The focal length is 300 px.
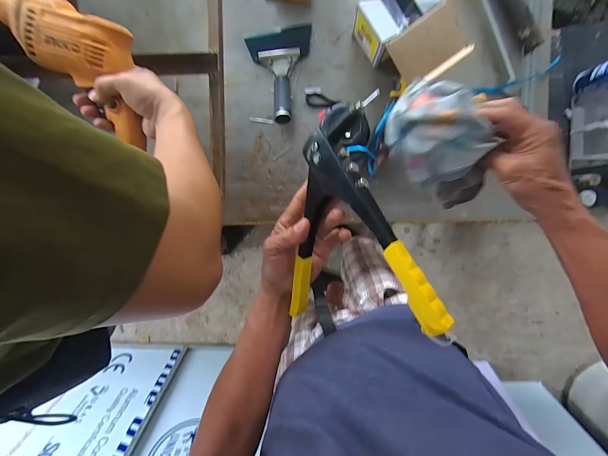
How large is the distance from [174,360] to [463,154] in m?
1.40

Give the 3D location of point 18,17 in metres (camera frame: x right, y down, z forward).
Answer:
(-0.370, -0.273, 0.391)

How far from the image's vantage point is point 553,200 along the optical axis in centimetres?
32.1

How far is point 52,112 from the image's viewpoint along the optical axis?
0.461 feet

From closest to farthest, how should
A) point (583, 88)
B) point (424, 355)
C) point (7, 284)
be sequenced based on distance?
point (7, 284)
point (424, 355)
point (583, 88)

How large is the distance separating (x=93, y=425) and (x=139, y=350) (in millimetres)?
345

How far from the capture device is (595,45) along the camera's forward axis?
26.65 inches

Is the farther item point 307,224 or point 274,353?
point 274,353

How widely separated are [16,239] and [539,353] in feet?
5.89

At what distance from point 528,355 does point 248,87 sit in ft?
5.21

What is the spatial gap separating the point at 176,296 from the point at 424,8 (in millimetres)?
527

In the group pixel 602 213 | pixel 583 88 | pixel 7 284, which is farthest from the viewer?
pixel 602 213

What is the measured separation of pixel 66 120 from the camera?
14.6 centimetres

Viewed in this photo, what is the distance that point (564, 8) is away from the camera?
112.2cm

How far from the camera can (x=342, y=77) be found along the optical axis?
0.54 metres

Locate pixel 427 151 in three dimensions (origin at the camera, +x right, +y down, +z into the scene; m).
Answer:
(0.137, -0.085, 0.334)

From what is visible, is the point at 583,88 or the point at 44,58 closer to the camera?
the point at 44,58

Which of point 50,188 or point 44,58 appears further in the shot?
point 44,58

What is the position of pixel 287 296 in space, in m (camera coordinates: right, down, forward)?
(-0.022, 0.091, 0.401)

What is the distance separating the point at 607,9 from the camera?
1.10 metres

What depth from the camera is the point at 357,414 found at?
262 millimetres

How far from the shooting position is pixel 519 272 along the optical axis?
1.27m

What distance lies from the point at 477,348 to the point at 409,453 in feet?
4.50
